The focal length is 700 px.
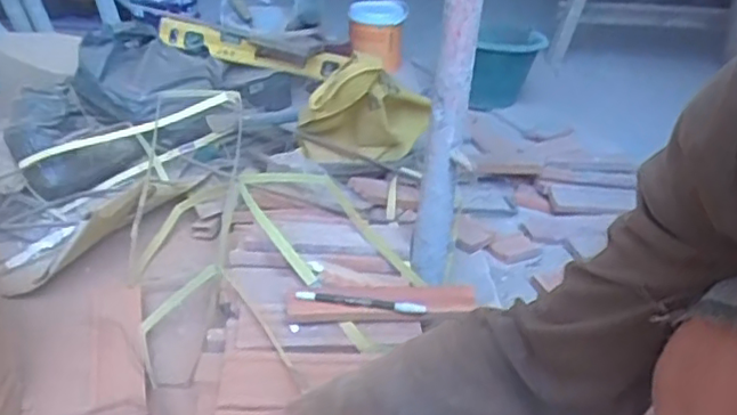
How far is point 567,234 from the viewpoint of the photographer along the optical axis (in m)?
1.156

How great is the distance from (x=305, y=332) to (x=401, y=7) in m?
1.257

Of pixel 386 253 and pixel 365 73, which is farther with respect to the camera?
pixel 365 73

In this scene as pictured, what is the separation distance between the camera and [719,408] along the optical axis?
27.7cm

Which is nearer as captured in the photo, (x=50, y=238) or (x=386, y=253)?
(x=386, y=253)

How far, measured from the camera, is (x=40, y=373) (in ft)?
2.646

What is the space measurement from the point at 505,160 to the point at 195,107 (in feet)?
1.959

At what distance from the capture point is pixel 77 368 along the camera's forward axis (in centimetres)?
81.9

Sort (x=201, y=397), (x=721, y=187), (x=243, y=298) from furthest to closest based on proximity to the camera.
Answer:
(x=243, y=298), (x=201, y=397), (x=721, y=187)

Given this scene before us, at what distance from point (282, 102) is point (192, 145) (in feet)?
1.341

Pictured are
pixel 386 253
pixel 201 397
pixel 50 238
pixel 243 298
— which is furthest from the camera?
pixel 50 238

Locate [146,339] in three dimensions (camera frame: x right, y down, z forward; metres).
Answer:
(-0.279, 0.166, 0.877)

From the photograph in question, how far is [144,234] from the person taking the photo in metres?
1.052

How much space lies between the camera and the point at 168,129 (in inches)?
44.47

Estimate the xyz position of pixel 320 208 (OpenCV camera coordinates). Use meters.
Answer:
(-0.077, 0.001, 1.109)

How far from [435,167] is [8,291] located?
0.592 meters

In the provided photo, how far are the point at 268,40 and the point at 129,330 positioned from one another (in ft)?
2.889

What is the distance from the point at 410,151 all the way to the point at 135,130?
473mm

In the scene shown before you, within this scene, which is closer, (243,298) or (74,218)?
(243,298)

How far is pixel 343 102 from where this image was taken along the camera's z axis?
3.628ft

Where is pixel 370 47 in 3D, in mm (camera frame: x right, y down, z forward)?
(4, -405, 1762)

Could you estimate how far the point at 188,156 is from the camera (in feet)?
4.028

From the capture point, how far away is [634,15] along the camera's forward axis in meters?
2.020
